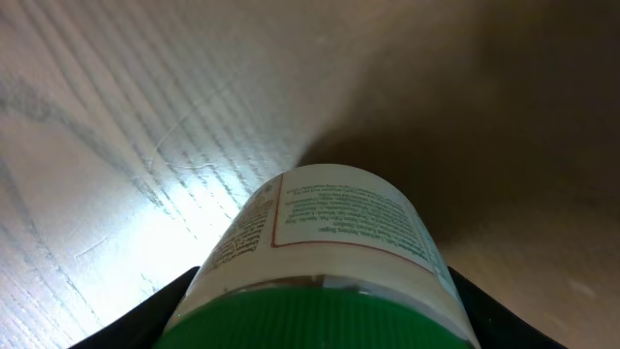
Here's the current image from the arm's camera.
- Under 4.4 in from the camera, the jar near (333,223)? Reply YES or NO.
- YES
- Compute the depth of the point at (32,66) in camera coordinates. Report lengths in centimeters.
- 13.4 cm
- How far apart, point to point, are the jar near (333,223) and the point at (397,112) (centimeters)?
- 6.2 cm
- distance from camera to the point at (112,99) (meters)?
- 0.133 m
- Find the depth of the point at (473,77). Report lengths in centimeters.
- 11.5 cm
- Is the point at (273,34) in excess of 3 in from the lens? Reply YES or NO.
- YES
